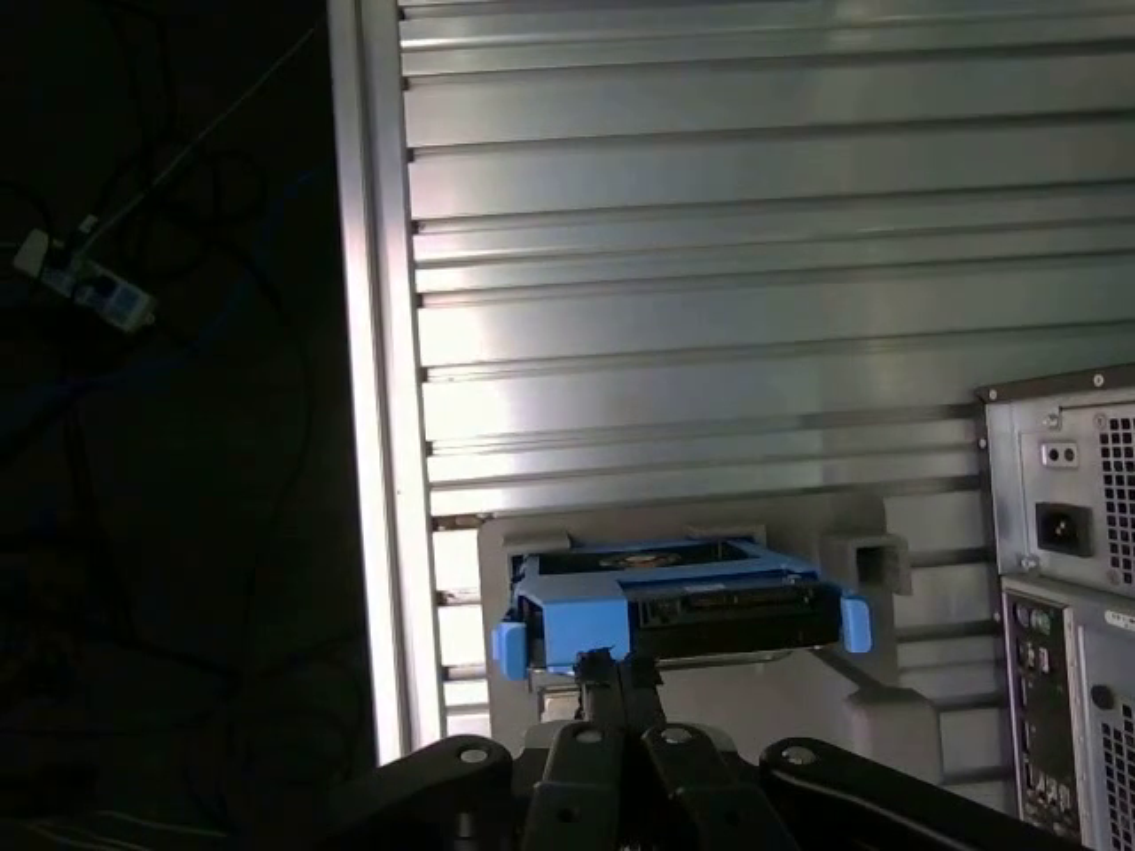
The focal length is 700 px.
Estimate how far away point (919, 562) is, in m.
0.379
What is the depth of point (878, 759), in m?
0.230
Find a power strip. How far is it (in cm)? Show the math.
Location: (89, 284)
Edges: (74, 304), (97, 264)
Size in the image = √((97 - 74)² + (304 - 264)²) = 46 px
True size ≈ 7.6 cm
Depth = focal length × true size / size in the image = 700 × 7.6 / 46 = 115.7 cm
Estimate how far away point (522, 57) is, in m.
0.380
